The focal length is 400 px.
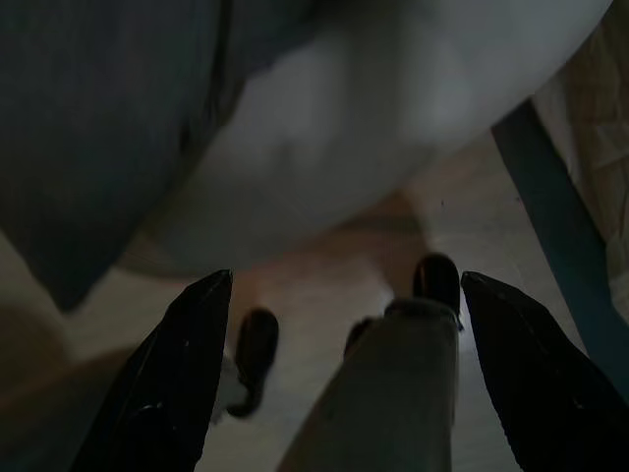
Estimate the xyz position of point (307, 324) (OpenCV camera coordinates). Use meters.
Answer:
(-0.012, 0.153, 0.656)

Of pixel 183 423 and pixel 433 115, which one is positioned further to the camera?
pixel 433 115

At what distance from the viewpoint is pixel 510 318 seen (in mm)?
88

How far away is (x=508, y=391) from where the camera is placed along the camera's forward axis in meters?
0.087

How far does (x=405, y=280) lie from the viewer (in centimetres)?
63.5

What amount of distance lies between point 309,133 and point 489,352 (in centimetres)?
10.8

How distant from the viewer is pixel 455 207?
0.609 meters

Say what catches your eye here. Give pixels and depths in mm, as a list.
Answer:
- chair seat (393, 98): 158 mm

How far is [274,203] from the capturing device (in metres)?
0.183

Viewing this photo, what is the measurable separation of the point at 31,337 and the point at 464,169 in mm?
899

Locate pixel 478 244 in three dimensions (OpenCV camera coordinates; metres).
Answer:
(0.248, 0.019, 0.603)

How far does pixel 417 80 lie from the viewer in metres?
0.155

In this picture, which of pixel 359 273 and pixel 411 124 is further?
pixel 359 273

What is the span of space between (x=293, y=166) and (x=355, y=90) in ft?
0.132

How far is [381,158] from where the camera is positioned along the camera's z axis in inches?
6.71

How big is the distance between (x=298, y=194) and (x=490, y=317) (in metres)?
0.104

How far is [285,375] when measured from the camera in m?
0.664
